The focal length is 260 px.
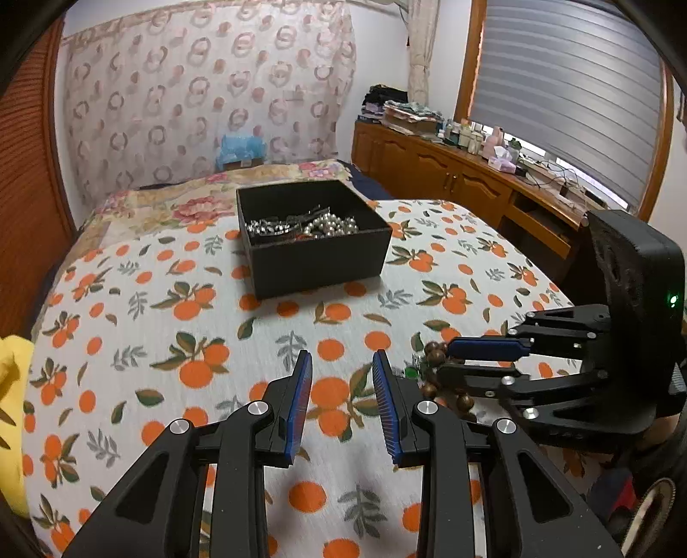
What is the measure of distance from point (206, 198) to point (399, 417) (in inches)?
47.32

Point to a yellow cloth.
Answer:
(13, 386)

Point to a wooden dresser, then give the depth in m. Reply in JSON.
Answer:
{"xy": [472, 185], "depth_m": 1.229}

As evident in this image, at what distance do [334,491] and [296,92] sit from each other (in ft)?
7.26

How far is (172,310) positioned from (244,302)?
0.227ft

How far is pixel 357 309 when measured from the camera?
9.13 inches

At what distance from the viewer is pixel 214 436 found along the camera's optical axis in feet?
0.22

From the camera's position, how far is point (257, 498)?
0.156 feet

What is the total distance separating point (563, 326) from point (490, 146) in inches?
62.31

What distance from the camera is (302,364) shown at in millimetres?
108

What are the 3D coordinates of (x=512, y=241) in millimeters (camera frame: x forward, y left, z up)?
(1175, -895, 271)

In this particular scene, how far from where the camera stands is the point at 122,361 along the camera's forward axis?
154mm

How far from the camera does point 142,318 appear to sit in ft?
0.61

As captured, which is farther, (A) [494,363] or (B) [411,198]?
(B) [411,198]

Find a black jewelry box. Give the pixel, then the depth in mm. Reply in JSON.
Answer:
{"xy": [314, 241], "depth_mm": 204}

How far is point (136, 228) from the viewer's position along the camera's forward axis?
790 millimetres

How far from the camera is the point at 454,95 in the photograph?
1457 millimetres

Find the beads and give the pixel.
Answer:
(429, 390)

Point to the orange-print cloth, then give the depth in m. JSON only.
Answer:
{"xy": [150, 326], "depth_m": 0.183}

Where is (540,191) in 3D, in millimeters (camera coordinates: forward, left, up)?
(1049, -1052, 541)

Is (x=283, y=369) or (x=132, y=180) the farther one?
(x=132, y=180)
